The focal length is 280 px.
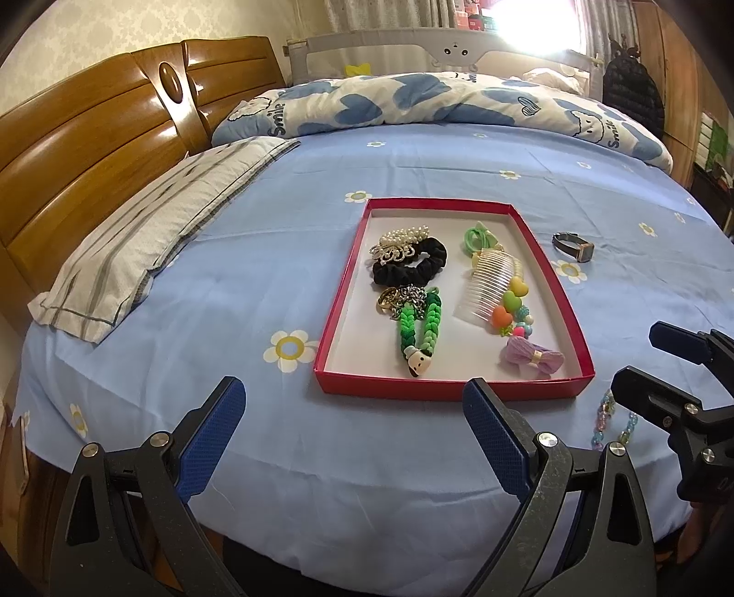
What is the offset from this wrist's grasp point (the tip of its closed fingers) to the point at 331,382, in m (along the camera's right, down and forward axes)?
(-0.015, 0.021, 0.060)

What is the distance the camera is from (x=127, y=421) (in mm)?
190

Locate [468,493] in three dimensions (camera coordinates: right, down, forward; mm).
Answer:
(72, 119, 137)

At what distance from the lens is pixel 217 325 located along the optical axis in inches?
10.65

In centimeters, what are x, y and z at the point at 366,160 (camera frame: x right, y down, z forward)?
(2.8, -31.4, 56.9)

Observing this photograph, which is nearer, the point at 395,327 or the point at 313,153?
the point at 395,327

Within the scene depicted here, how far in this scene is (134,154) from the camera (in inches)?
22.82

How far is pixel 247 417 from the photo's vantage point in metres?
0.195

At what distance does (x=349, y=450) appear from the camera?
0.171 m

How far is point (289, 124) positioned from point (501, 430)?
96.0 cm

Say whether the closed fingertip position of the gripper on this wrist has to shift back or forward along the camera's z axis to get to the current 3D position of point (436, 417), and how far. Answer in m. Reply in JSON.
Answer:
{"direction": "forward", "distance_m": 0.048}

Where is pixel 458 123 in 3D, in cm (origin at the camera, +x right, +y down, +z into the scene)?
(34.6, -58.9, 75.2)

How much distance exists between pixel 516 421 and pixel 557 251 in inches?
12.79

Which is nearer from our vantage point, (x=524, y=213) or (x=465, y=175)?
(x=524, y=213)

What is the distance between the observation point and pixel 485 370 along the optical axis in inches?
7.90

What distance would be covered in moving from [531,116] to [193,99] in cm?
122.9

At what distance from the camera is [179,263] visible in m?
0.382

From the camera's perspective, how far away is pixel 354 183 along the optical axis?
48.4 centimetres

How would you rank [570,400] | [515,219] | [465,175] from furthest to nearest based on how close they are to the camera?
[465,175] > [515,219] > [570,400]

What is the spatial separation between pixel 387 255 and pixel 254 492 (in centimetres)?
24.7

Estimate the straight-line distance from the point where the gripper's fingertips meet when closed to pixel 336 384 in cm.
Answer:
6.7

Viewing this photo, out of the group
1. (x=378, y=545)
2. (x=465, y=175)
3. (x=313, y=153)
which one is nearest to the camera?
(x=378, y=545)

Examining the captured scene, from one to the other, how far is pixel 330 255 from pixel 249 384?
0.596 feet

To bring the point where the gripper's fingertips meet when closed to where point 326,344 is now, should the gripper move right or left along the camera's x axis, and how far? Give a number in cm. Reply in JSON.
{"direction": "left", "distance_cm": 2.1}

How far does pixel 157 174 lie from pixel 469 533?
41.44 inches

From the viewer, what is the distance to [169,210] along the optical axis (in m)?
0.416

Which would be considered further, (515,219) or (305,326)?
(515,219)
